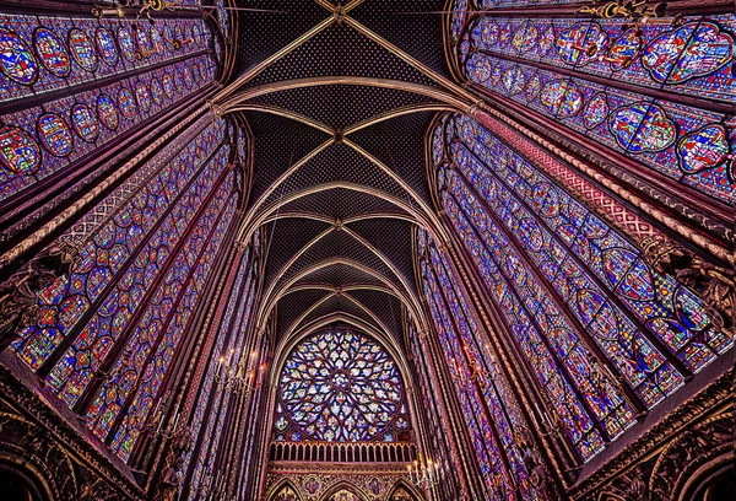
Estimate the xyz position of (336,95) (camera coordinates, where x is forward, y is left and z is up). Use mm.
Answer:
(13648, 1201, 5956)

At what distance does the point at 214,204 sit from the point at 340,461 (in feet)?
41.7

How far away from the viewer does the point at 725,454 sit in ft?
13.7

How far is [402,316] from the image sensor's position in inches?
804

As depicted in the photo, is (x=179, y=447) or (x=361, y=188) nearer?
(x=179, y=447)

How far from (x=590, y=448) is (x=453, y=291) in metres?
7.04

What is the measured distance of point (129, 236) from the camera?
7.20m

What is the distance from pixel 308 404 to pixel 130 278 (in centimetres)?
1381

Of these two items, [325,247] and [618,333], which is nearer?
[618,333]

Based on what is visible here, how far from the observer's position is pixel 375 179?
51.8 ft

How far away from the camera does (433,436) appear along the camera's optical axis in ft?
49.9

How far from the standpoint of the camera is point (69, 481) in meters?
5.01

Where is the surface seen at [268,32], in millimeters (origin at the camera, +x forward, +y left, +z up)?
(11852, 3332, 7257)

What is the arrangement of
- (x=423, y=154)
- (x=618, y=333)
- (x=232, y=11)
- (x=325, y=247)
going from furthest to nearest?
(x=325, y=247), (x=423, y=154), (x=232, y=11), (x=618, y=333)

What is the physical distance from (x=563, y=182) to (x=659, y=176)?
5.30 feet

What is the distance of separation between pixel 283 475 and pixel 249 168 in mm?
13256

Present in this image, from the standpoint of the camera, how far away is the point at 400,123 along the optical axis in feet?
47.3

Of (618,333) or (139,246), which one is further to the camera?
(139,246)

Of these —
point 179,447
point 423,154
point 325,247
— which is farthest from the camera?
point 325,247

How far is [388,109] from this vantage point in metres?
13.8

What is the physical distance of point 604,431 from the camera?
6.34m

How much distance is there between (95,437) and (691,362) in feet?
30.3

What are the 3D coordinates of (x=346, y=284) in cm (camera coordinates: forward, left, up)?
(2047, 124, -194)
